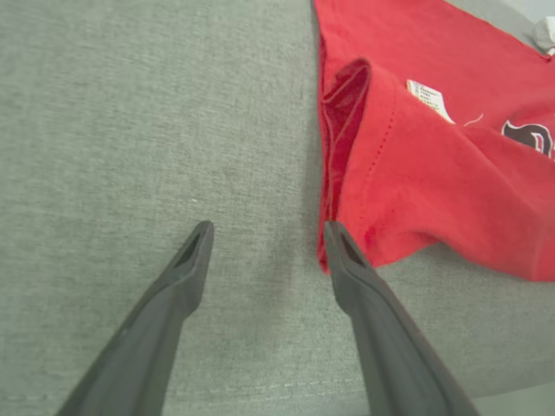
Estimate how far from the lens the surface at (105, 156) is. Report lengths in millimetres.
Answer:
98 millimetres
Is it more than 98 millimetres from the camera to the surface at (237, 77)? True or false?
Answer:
True
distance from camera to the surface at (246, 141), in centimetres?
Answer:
12.0 centimetres
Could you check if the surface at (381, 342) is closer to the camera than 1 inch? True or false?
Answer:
False
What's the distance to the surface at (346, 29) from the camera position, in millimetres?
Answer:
159 millimetres
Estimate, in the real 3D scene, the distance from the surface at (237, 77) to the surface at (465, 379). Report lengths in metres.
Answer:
0.188 metres
